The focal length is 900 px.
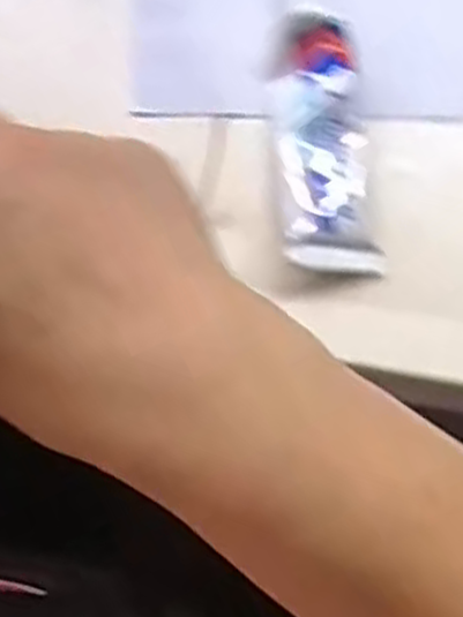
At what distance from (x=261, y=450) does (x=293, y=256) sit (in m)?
0.16

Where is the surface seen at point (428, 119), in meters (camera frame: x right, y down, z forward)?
(0.080, -0.076, 0.368)

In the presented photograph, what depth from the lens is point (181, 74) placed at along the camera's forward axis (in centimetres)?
37.5

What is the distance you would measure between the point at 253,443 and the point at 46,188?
0.08 m

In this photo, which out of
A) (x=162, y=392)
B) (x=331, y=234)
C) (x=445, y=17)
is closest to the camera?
(x=162, y=392)

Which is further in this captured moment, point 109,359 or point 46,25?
point 46,25

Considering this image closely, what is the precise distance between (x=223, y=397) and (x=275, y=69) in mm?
213

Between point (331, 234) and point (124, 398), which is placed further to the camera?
point (331, 234)

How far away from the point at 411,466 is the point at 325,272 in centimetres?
15.2

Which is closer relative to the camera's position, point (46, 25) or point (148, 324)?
point (148, 324)

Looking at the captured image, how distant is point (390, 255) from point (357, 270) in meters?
0.01

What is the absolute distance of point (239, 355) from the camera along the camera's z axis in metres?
0.20

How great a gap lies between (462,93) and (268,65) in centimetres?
8.0

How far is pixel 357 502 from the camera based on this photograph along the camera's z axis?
7.42 inches

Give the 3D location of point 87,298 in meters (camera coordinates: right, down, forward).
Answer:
(-0.032, -0.002, 0.200)

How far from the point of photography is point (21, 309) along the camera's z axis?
0.658 ft

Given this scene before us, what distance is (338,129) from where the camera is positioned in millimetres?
357

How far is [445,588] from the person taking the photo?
0.612 ft

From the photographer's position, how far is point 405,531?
0.19 meters

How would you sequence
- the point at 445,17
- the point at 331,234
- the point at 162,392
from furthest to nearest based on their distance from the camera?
the point at 445,17
the point at 331,234
the point at 162,392

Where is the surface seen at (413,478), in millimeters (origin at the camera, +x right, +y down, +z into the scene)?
(40, 37, 195)

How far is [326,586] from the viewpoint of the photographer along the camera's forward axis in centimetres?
19.2

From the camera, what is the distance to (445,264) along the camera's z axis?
34.8cm
